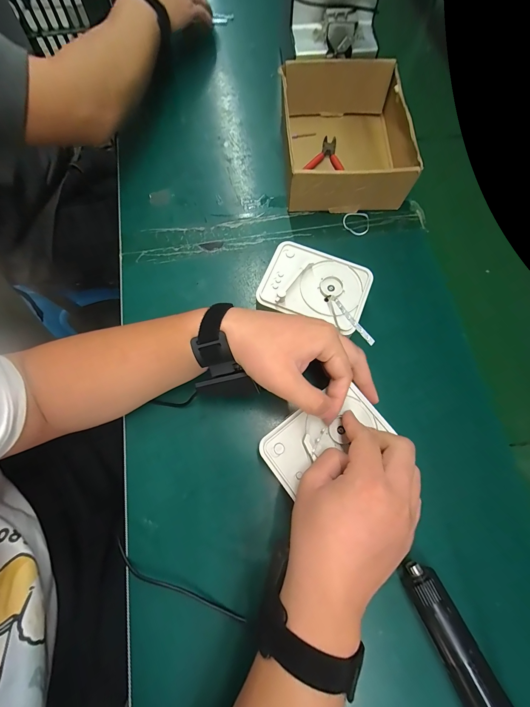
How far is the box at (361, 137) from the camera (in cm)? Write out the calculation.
Endpoints: (350, 59), (350, 213)
Physical size ≈ 22.9 cm
Apparent size = 213 - 59 = 154 px
Focal length ≈ 300 px
Depth = focal length × physical size / apparent size = 300 × 22.9 / 154 = 44.6 cm
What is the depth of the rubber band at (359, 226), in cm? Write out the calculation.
Endpoints: (342, 224), (369, 224)
Physical size ≈ 4.1 cm
Apparent size = 369 - 342 = 27 px
Depth = focal length × physical size / apparent size = 300 × 4.1 / 27 = 45.6 cm
